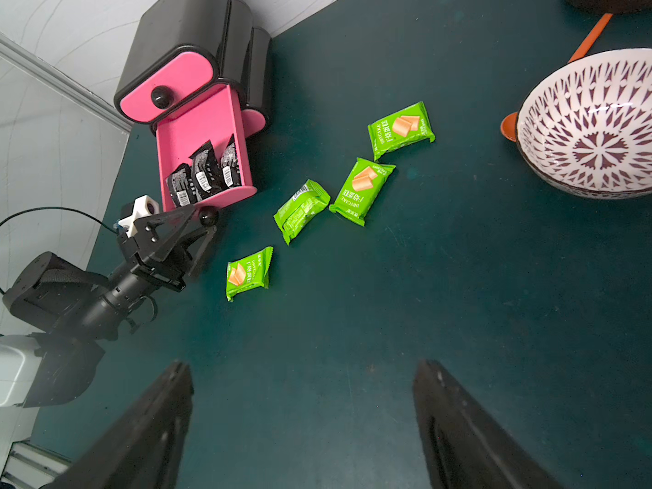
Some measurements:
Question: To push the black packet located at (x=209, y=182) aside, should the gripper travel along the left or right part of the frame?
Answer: left

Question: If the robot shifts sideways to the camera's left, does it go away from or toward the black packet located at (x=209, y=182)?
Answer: toward

